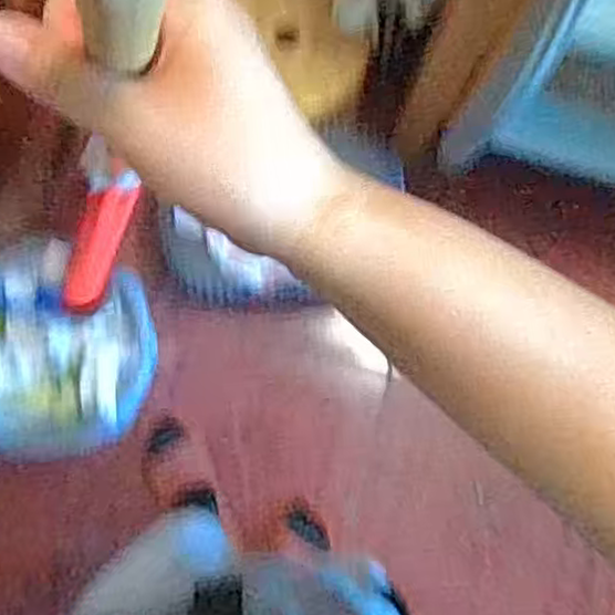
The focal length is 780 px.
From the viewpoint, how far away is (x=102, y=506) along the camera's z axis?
123.5cm

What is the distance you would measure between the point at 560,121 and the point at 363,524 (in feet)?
2.301

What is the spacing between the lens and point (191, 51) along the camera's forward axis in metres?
0.223

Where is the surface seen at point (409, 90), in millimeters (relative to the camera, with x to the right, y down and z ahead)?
(148, -317, 1108)

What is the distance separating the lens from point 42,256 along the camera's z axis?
100.5cm

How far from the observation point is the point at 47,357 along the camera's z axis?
0.988 meters

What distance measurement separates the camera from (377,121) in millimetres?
1151

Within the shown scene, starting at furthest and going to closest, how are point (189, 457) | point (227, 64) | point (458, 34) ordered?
point (189, 457), point (458, 34), point (227, 64)

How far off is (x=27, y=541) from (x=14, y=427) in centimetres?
24.1

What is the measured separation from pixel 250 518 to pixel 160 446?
180mm

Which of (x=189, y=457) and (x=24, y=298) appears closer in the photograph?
(x=24, y=298)

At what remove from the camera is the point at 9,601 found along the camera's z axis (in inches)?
45.91

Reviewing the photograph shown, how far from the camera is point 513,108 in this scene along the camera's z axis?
1136 millimetres

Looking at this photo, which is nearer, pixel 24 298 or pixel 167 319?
pixel 24 298

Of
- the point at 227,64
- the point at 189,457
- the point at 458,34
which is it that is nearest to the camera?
the point at 227,64

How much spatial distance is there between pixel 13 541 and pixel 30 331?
0.356 meters

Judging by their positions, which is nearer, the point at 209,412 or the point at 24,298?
the point at 24,298

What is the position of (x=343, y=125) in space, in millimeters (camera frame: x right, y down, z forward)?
(54, -279, 1170)

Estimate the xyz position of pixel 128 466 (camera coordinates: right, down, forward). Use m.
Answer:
(-0.280, 0.243, 1.250)

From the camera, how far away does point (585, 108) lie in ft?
3.891

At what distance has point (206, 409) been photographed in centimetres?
129.8

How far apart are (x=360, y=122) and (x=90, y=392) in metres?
0.549

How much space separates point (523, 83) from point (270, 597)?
84.5cm
